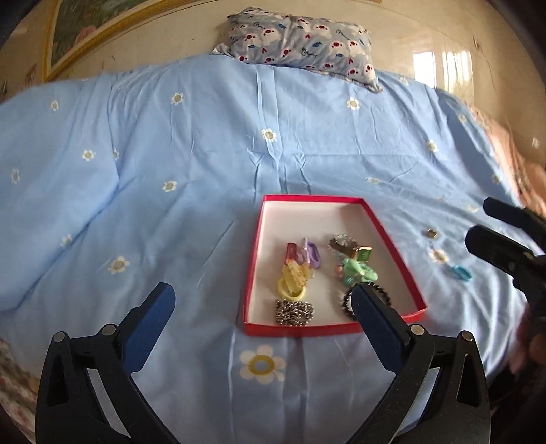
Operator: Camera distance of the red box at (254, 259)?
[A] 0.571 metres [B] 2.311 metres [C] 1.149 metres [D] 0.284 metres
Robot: [D]
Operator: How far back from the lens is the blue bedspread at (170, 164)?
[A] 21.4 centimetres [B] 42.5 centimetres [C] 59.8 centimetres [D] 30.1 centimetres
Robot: [C]
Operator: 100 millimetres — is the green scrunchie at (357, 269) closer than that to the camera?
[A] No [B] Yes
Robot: [A]
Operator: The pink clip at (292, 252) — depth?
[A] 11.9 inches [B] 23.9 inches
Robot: [A]
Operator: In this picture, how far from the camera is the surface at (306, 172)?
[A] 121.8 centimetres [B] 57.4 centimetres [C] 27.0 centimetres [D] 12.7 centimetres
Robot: [B]
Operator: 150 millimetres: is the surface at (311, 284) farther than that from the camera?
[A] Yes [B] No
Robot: [A]
